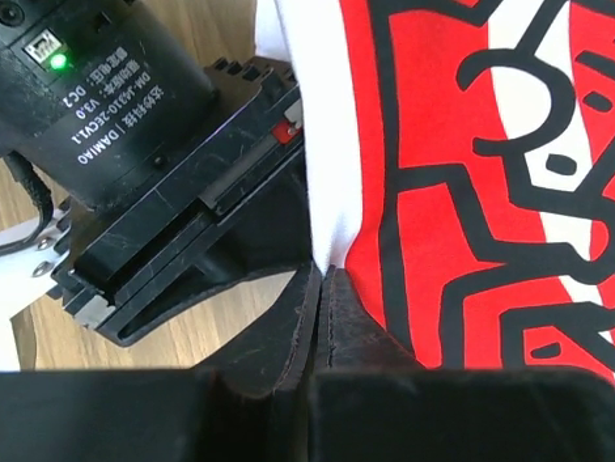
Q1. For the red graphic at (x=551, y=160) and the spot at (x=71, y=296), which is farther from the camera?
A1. The red graphic at (x=551, y=160)

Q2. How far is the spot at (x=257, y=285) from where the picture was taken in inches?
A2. 9.7 inches

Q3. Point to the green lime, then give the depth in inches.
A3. Not in the image

